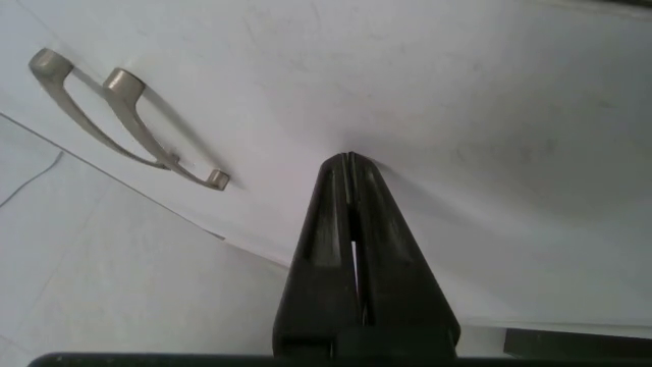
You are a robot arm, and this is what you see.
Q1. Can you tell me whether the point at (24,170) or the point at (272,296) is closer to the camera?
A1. the point at (272,296)

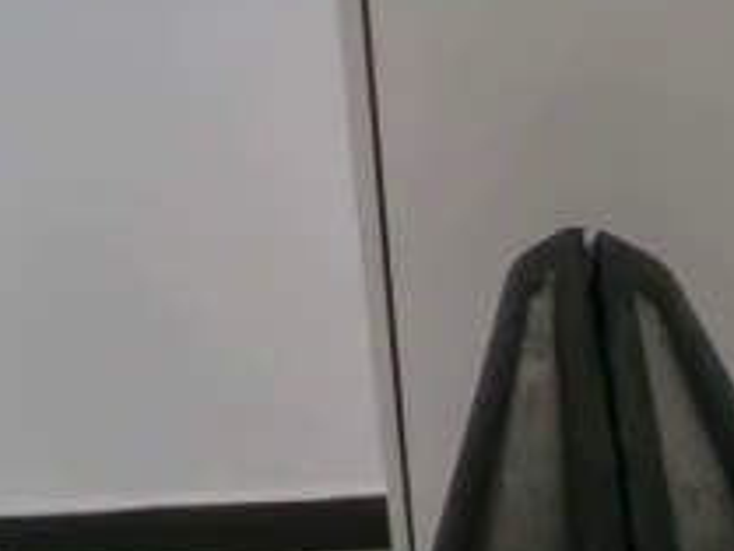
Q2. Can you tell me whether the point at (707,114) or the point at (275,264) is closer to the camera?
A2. the point at (707,114)

